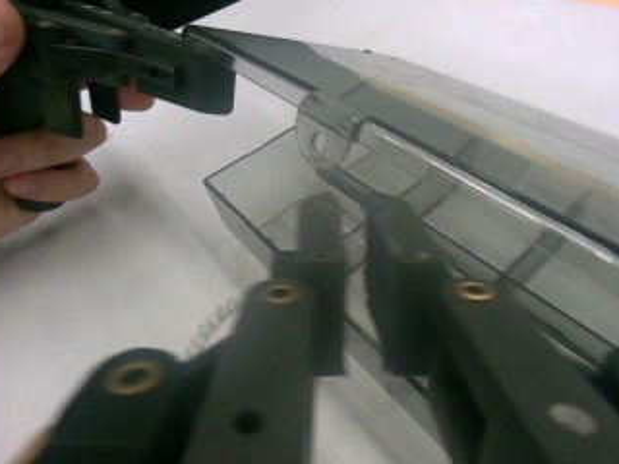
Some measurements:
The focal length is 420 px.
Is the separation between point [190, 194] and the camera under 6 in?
no
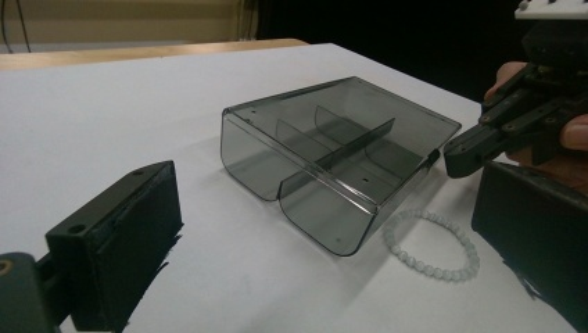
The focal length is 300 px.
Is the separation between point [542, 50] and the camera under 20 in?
yes
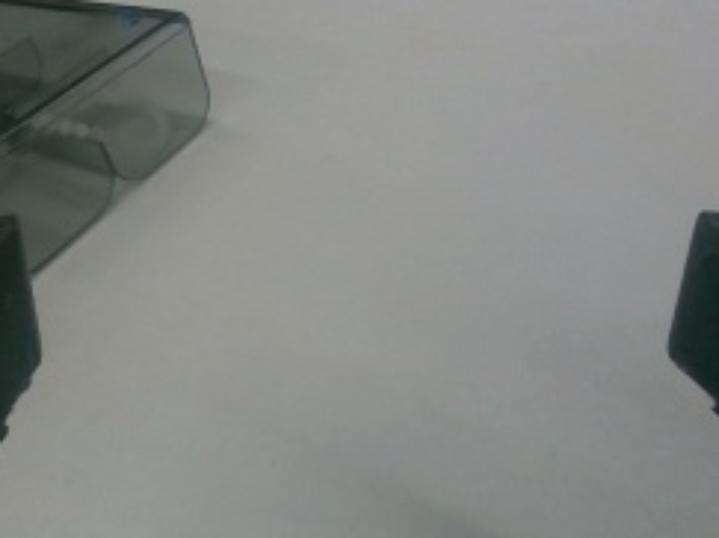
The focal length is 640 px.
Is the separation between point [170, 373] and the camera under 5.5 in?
no
